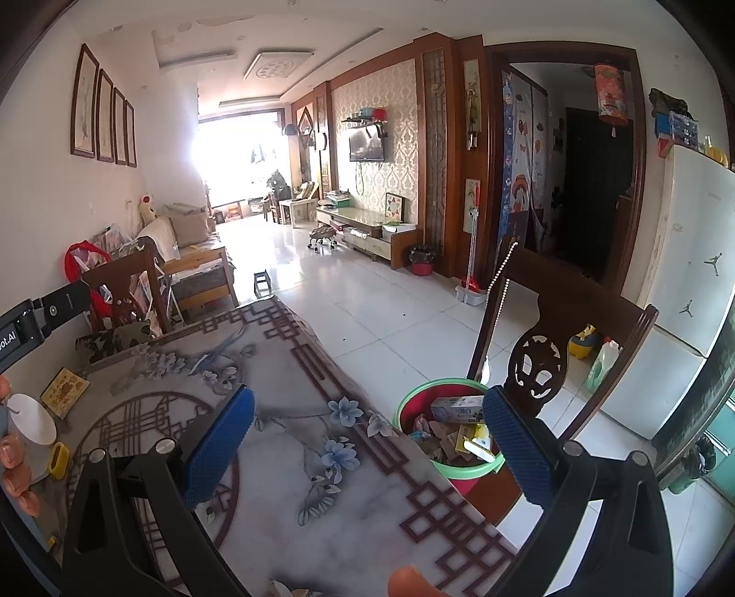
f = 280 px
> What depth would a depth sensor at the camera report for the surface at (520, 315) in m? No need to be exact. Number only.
2.1
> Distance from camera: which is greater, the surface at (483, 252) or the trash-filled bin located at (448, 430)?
surface at (483, 252)
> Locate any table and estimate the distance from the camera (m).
(294, 368), 0.6 metres
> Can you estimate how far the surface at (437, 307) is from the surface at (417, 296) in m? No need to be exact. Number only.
0.2
